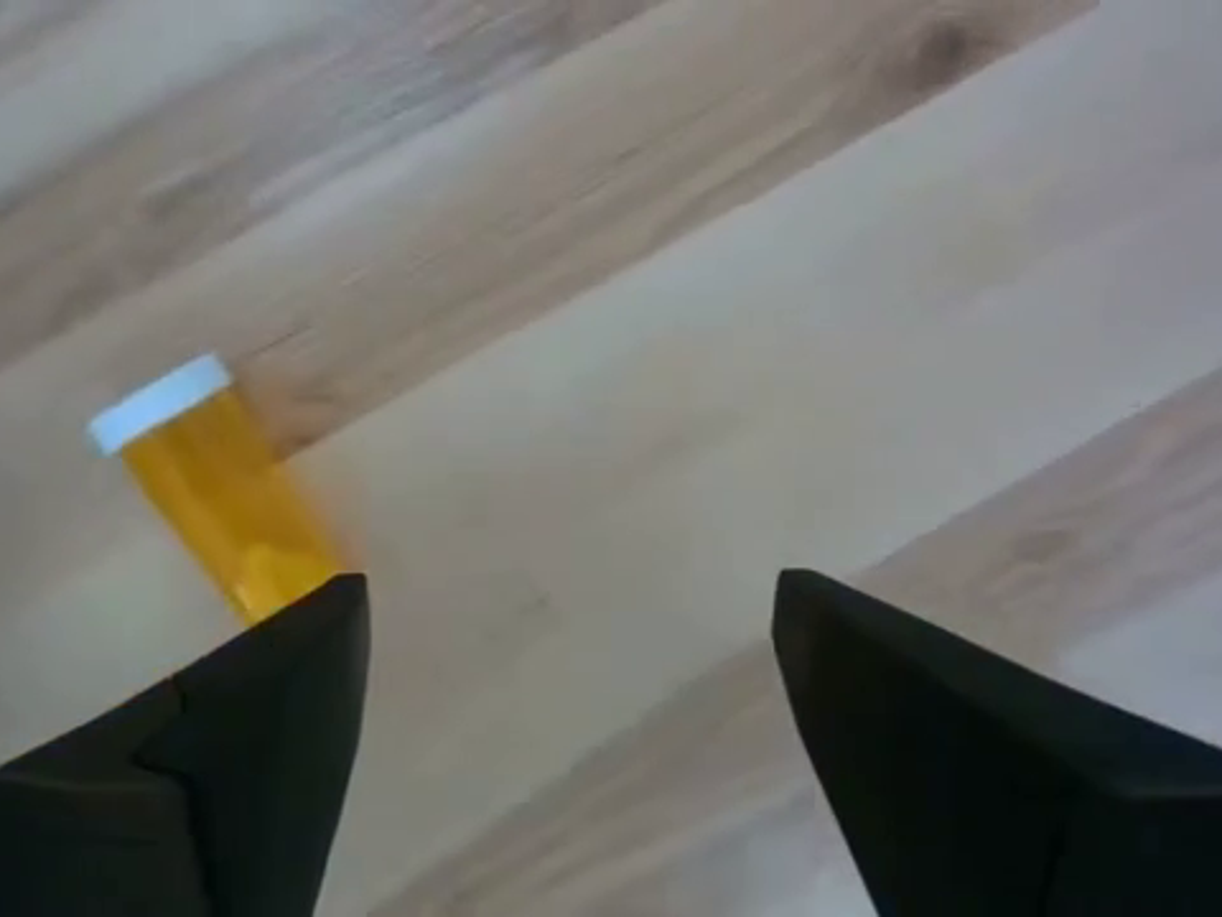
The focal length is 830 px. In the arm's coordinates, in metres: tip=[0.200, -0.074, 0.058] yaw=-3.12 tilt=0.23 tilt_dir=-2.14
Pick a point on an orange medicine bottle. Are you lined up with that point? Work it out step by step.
Orange medicine bottle: pixel (179, 429)
Spot straight below the gripper: (505, 505)
Error right in the image ≈ -0.066 m
Error up in the image ≈ 0.017 m
Image right, in the arm's axes = (cos(yaw), sin(yaw)) = (cos(-3.12), sin(-3.12)) = (-1.000, -0.022)
Image up, in the arm's axes = (-sin(yaw), cos(yaw)) = (0.022, -1.000)
Move = error right * image right + error up * image up = -0.066 * (-1.000, -0.022) + 0.017 * (0.022, -1.000) = (0.066, -0.016) m
New position = tip + move = (0.200, -0.074) + (0.066, -0.016) = (0.266, -0.090) m
Length of the move = sqrt(0.066^2 + (-0.016)^2) = 0.068 m
Lined up (within 0.02 m)? 0.068 >= 0.02, so no
